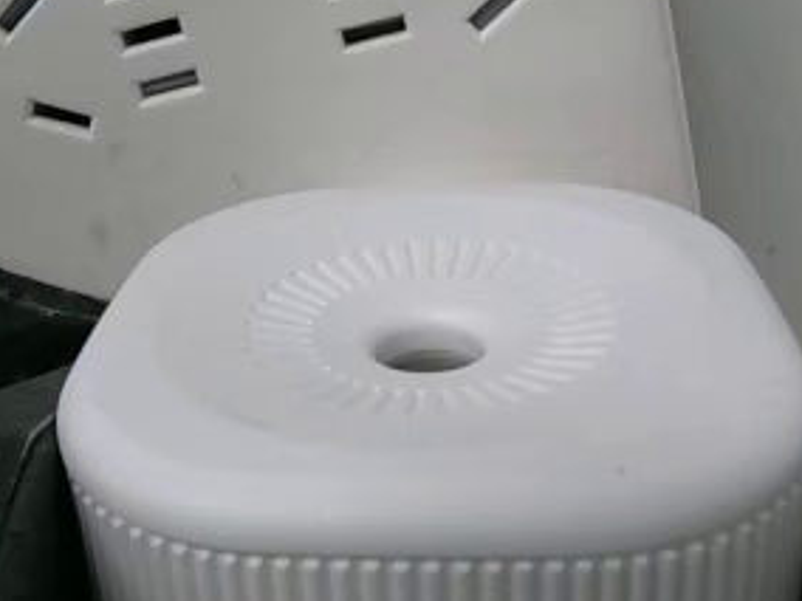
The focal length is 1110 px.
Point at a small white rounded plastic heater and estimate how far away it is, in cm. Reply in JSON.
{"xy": [439, 469], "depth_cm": 6.8}
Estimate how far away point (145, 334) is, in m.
0.087
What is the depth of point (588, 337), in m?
0.084
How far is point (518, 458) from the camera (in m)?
0.068
